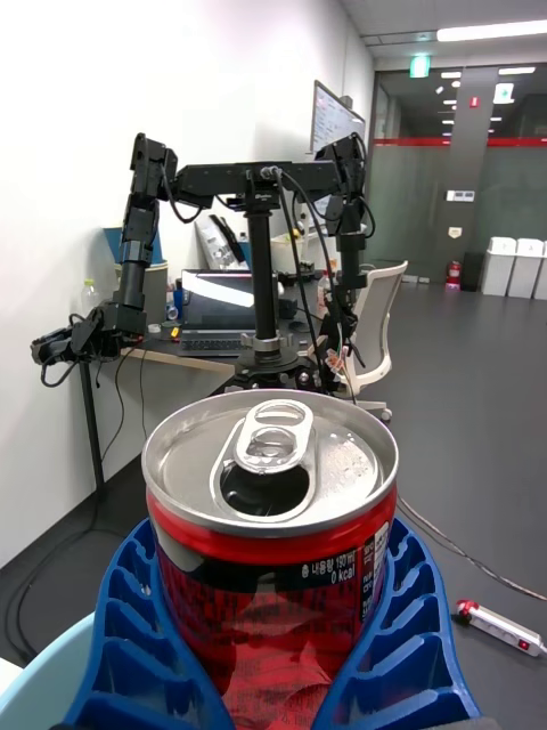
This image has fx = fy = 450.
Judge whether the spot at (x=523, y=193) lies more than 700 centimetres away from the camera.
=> nope
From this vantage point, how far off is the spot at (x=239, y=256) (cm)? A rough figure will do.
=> The spot at (x=239, y=256) sits 238 centimetres from the camera.
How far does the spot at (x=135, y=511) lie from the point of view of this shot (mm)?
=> The distance from the camera to the spot at (x=135, y=511) is 1812 millimetres.
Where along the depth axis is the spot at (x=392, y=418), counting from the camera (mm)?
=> The distance between the lens and the spot at (x=392, y=418) is 2632 millimetres.
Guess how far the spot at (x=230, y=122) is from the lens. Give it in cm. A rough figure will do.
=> The distance from the camera to the spot at (x=230, y=122) is 242 centimetres.
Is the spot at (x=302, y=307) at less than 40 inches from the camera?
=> nope
